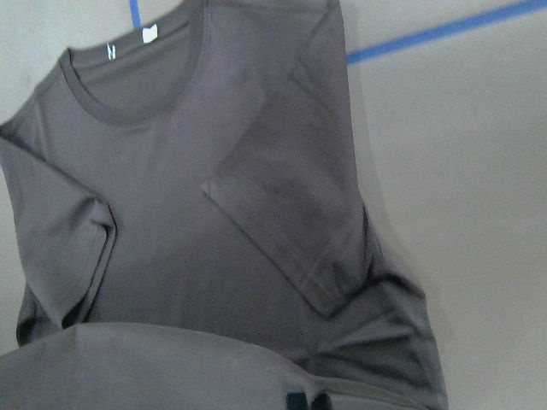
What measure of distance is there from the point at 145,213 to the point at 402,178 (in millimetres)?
260

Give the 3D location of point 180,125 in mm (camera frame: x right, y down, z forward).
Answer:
(-94, -79, 395)

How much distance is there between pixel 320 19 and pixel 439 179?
0.170m

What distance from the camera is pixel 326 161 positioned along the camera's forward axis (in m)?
0.348

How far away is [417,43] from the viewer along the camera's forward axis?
1.046 ft

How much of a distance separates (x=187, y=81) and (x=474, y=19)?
256 mm

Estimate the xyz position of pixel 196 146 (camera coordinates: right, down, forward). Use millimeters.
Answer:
(-77, -56, 390)

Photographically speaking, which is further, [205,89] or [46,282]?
[46,282]

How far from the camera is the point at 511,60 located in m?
0.295

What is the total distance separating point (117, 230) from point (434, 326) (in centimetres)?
33.0

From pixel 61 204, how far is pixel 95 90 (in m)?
0.138

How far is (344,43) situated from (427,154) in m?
0.116

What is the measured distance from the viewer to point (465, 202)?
1.016 feet

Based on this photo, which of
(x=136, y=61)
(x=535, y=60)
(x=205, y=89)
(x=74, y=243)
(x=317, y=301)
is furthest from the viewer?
(x=74, y=243)

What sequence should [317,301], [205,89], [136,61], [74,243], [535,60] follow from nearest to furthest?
[535,60] → [317,301] → [205,89] → [136,61] → [74,243]

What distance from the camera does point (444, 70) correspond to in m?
0.312

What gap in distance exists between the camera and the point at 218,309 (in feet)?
1.277

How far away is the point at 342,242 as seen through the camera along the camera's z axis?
34.5 cm

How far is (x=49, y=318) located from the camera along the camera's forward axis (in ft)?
1.551

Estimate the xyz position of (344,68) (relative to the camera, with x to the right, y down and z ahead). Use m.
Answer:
(0.059, -0.114, 0.334)

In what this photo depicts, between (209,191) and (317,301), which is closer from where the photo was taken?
(317,301)

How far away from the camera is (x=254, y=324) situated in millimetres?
375

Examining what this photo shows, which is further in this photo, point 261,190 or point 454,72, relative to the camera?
point 261,190
